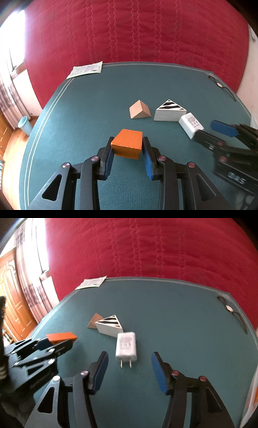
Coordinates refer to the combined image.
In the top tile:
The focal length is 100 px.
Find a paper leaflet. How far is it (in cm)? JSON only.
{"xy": [85, 69], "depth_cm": 34.9}
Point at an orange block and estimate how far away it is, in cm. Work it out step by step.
Pixel: (127, 143)
Opposite edges: (111, 141), (142, 146)
Apparent size = √((142 - 111)² + (146 - 141)²) = 31 px
Actual size ≈ 3.1 cm
Depth = focal length × actual size / apparent size = 100 × 3.1 / 31 = 10.0 cm
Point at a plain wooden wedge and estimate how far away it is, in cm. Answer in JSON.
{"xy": [139, 111], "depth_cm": 17.5}
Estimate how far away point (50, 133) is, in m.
0.16
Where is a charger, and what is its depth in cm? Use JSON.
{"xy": [190, 125], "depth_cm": 14.4}
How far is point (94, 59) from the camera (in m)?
0.40
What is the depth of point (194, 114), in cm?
18.8
